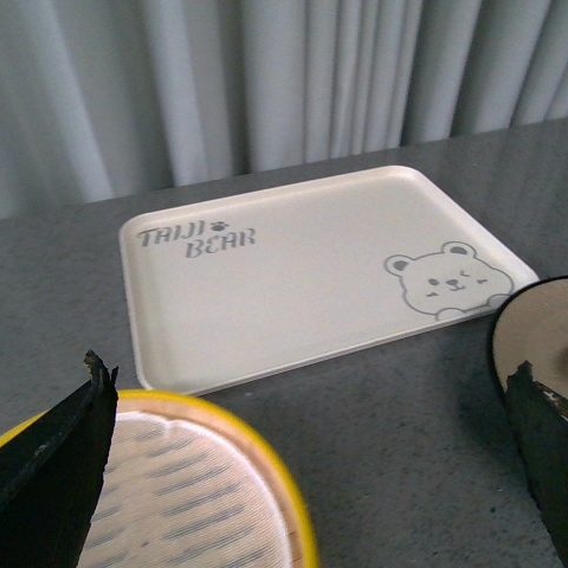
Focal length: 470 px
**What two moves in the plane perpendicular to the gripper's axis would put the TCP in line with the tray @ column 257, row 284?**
Left by 1.5cm; down by 16.8cm.

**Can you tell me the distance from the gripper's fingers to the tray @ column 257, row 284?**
38.5cm.

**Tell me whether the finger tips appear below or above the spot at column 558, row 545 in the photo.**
Above.

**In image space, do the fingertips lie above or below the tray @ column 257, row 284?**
Below.

